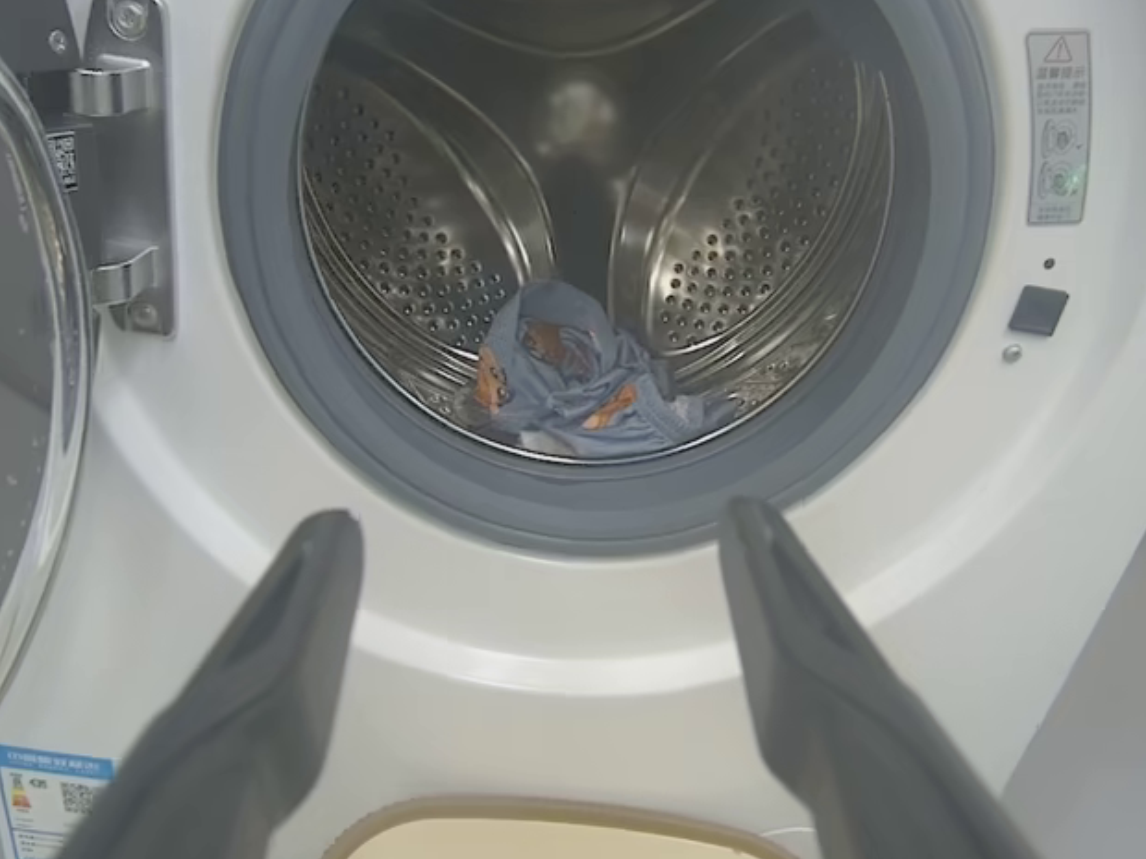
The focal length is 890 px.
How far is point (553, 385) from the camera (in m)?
0.531
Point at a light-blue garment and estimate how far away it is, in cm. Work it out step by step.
Pixel: (570, 381)
Edge pixels: (555, 443), (634, 338)
Size in pixels = sqrt((634 - 555)^2 + (443 - 338)^2) = 131 px
Real size ≈ 8.2 cm
Distance from the camera = focal length * real size / size in pixels = 890 * 8.2 / 131 = 55.7 cm
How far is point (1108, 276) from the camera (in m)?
0.384
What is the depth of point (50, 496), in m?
0.231
